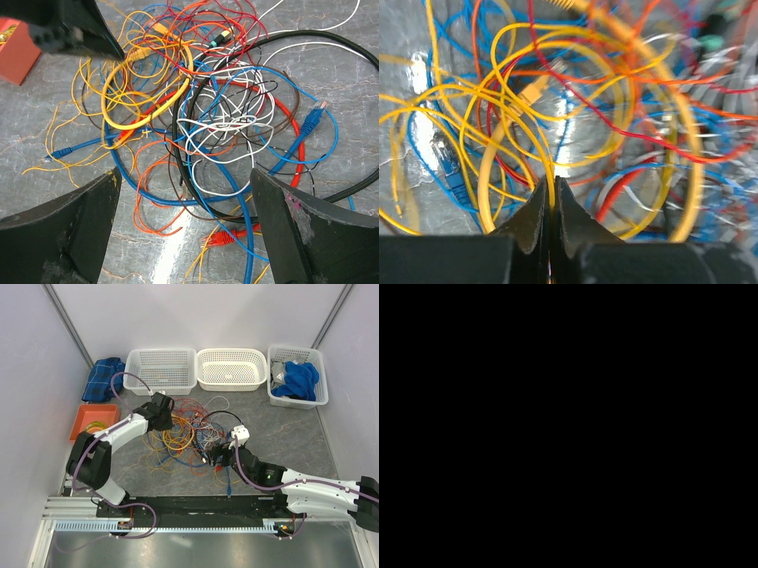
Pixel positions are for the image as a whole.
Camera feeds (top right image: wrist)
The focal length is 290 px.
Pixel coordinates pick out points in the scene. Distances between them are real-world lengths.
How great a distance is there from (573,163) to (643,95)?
0.064 m

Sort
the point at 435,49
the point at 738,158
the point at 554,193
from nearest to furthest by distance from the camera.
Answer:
the point at 554,193 < the point at 435,49 < the point at 738,158

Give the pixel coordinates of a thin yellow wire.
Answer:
[546, 164]

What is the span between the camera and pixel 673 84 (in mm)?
190

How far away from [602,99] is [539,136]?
48 mm

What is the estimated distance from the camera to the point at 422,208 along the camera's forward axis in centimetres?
18.7

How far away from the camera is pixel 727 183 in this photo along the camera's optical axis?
24.4 cm

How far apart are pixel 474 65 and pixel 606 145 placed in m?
0.100

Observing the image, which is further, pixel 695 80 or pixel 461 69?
pixel 695 80

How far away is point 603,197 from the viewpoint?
0.718ft

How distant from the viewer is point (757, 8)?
204 mm

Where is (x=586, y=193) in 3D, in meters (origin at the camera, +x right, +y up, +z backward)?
(0.013, -0.038, -0.214)

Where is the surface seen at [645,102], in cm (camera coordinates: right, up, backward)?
(5.1, 2.6, -19.6)

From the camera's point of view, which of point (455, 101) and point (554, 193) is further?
point (455, 101)

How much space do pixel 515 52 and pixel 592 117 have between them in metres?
0.064

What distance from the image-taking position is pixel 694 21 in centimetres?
19.5

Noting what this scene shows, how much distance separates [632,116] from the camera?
0.653ft

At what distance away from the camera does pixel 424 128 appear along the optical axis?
0.172 meters
